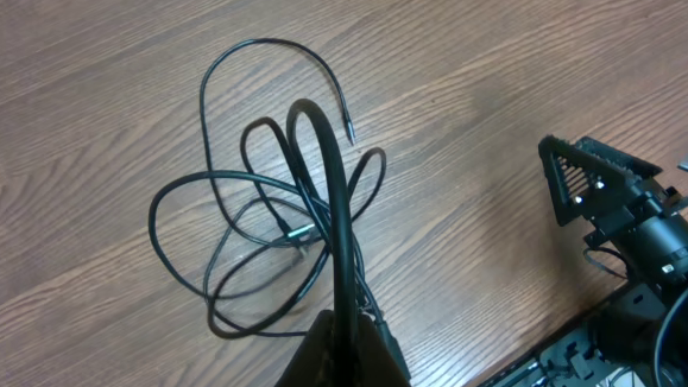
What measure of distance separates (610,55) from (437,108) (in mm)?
284

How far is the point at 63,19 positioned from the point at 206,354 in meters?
0.445

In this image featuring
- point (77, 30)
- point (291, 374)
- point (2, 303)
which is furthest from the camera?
point (77, 30)

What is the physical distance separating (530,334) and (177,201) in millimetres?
475

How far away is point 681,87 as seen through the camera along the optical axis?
0.565 metres

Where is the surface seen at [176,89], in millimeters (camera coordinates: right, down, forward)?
(-209, -130, 483)

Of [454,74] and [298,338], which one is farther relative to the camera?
[454,74]

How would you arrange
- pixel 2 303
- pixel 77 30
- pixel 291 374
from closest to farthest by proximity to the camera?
1. pixel 291 374
2. pixel 2 303
3. pixel 77 30

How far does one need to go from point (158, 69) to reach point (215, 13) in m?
0.103

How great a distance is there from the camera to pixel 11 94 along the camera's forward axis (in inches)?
18.15

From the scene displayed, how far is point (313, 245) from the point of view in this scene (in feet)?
1.563

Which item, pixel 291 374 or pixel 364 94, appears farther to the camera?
pixel 364 94

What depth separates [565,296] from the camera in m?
0.504

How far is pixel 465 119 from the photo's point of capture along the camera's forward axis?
0.520m

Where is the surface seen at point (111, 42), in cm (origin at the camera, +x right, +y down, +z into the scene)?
(-29.0, -18.9, 48.2)

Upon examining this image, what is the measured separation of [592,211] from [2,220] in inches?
24.01

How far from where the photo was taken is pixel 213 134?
0.481 meters

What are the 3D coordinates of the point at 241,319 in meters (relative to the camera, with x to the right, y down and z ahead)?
(-0.120, 0.150, 0.457)

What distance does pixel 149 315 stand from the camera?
44.6 cm

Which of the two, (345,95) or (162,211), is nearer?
(162,211)

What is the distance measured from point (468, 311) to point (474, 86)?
30.2 cm

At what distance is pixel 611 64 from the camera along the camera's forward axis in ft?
1.826

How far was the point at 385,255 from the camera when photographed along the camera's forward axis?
485 millimetres
